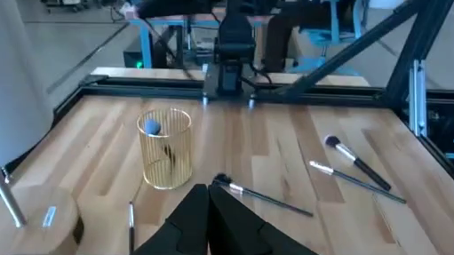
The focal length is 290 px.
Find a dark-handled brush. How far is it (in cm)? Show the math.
Pixel: (331, 139)
Opposite edges: (326, 137), (390, 186)
Size in the image = sqrt((390 - 326)**2 + (186 - 137)**2) = 81 px
Physical size ~ 13.7 cm
Distance = focal length * physical size / size in the image = 290 * 13.7 / 81 = 49.0 cm
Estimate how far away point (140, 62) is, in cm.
194.0
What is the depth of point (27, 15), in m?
4.937
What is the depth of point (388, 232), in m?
0.379
